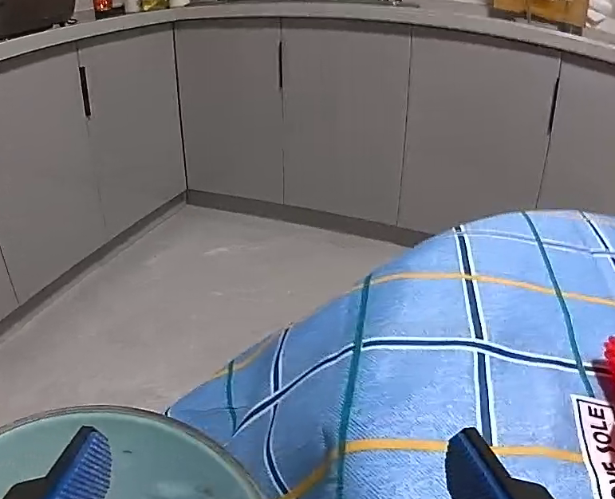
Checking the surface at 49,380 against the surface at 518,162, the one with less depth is the surface at 49,380.
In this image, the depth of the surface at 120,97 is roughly 1.4 m.
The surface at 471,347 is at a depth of 0.3 m.
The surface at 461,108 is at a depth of 1.3 m.
